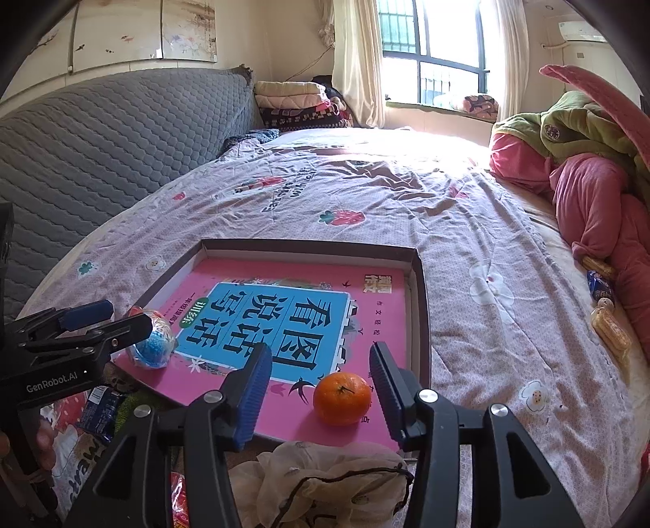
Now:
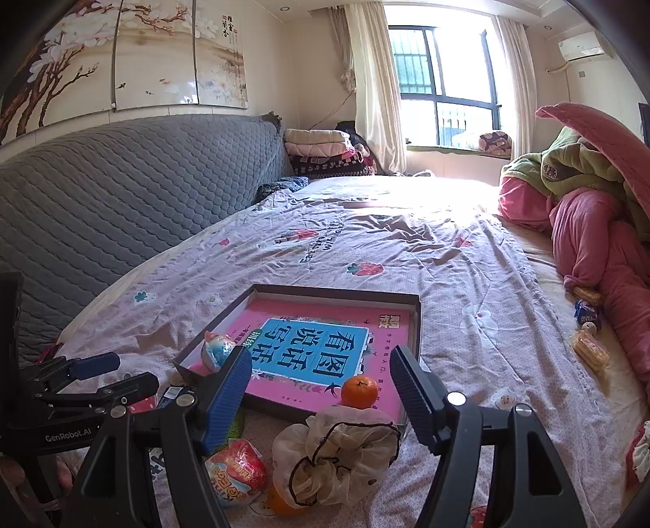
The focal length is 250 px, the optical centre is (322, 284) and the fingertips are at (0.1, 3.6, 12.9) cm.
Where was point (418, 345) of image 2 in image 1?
[424, 315]
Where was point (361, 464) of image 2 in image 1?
[350, 525]
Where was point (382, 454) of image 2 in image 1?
[384, 509]
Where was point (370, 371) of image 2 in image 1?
[355, 359]
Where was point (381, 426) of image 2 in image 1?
[382, 472]
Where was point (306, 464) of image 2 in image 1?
[271, 526]
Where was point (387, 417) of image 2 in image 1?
[388, 452]
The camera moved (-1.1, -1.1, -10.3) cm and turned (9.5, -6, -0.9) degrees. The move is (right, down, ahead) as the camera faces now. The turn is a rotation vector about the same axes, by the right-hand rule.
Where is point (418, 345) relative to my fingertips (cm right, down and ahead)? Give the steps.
Match in image 1: (424, 315)
Lens distortion: small
Corrected for the turn = (424, 315) rotated by (-9.5, 6, 0.9) degrees = (460, 363)
Shift in x = 460 - 418 = 42 px
Pixels from centre = 460 - 322 = 138 px
Depth = (focal length * move right - pixels from centre * move ahead) / shift = (250 * (-1.1) - 138 * (-10.3)) / 42 = (-275 - (-1421.4)) / 42 = 1146.4 / 42 = 27.3 cm
Right of the camera: about 11.3 cm
Down from the camera: about 7.2 cm
From the fingertips = (right, down, depth) - fingertips = (11.3, 7.2, 27.3) - (0.1, 3.6, 12.9) = (11.2, 3.6, 14.4) cm
Between the fingers? no
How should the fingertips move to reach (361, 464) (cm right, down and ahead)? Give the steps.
Match in image 1: (350, 525)
Lens distortion: too large to triangulate
Estimated depth: about 15.9 cm
Right of the camera: about 3.1 cm
Down from the camera: about 14.3 cm
From the fingertips = (right, down, depth) - fingertips = (3.1, 14.3, 15.9) - (0.1, 3.6, 12.9) = (3.0, 10.7, 3.0) cm
Between the fingers? no
